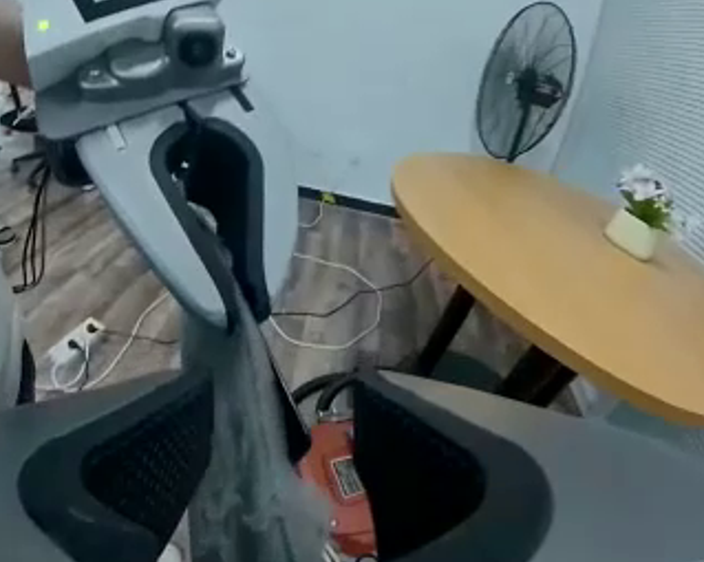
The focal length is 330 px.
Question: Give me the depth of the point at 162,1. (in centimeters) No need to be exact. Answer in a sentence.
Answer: The point at 162,1 has a depth from the camera of 9 cm.

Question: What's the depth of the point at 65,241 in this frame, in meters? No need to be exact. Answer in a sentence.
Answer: From the lens, the point at 65,241 is about 1.21 m away.

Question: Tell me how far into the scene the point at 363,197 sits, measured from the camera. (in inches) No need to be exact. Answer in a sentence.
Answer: The point at 363,197 lies at roughly 86 in from the camera.

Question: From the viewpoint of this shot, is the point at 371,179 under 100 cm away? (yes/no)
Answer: No

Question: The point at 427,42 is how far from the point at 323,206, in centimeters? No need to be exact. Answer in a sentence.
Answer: The estimated distance from the point at 427,42 to the point at 323,206 is 119 cm.

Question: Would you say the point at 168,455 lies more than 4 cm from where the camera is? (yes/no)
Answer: Yes

